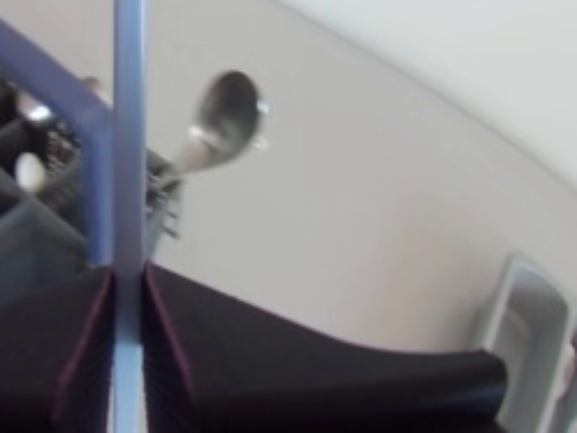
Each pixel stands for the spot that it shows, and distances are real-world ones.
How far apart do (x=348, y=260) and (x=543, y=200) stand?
332 mm

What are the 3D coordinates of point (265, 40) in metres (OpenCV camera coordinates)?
(-0.023, -0.216, 0.628)

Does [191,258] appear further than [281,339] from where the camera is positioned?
Yes

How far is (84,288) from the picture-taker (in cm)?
8.6

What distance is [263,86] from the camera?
1.874ft

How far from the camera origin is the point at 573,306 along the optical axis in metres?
0.447

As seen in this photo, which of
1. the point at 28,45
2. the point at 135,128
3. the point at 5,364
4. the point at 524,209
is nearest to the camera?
the point at 5,364

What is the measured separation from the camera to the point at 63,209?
0.280m

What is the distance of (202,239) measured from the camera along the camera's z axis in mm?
425

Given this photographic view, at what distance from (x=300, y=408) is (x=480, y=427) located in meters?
0.022

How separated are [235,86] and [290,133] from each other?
279mm

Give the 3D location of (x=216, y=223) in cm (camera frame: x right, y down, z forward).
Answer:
(-6.0, 0.6, 44.1)

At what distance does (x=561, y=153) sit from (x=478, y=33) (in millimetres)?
209

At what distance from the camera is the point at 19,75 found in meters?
0.178

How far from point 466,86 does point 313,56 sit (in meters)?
0.220

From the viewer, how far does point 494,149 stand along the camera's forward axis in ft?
2.162

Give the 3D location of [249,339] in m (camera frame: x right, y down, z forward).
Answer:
(-0.005, 0.017, 0.070)

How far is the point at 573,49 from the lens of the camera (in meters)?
0.580

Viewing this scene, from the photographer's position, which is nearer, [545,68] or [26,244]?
[26,244]

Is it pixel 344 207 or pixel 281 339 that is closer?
pixel 281 339

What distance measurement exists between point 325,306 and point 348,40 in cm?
41.2

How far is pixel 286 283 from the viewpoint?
16.94 inches

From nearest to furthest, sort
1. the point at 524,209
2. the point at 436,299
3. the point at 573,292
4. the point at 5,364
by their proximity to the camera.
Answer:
1. the point at 5,364
2. the point at 436,299
3. the point at 573,292
4. the point at 524,209
